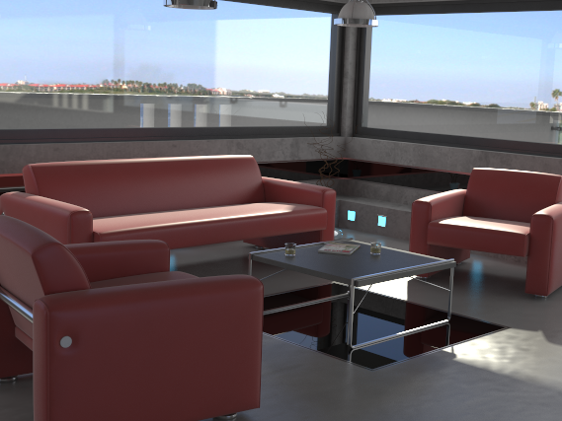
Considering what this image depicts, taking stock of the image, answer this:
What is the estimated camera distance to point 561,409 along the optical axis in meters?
4.36

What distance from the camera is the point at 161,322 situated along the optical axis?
3.79m

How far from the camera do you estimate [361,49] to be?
9909 millimetres

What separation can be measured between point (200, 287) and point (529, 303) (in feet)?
11.3

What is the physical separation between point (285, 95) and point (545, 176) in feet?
10.5

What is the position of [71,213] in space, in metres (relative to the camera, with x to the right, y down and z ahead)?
(-1.39, 0.02, 5.89)

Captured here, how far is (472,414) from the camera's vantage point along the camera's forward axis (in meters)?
4.26

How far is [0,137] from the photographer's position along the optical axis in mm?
7291

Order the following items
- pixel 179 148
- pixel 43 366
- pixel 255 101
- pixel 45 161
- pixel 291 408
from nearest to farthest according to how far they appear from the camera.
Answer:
pixel 43 366, pixel 291 408, pixel 45 161, pixel 179 148, pixel 255 101

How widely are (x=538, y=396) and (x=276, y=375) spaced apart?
140 centimetres

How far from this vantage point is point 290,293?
6591 millimetres

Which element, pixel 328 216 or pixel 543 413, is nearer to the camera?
pixel 543 413

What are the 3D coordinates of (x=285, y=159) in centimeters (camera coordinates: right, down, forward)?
(6, -55, 941)

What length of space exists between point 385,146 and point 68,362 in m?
6.45

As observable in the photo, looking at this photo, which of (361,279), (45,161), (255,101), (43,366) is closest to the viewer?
(43,366)

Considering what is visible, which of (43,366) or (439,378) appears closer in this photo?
(43,366)

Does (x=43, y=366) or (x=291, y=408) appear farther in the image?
(x=291, y=408)

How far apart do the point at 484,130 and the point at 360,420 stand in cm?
532

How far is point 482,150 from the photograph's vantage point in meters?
8.73

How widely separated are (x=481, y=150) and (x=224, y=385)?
5415 millimetres

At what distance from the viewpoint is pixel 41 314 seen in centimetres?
355

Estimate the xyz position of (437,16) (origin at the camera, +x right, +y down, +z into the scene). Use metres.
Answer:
(1.65, -2.05, 9.18)

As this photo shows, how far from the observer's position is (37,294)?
150 inches
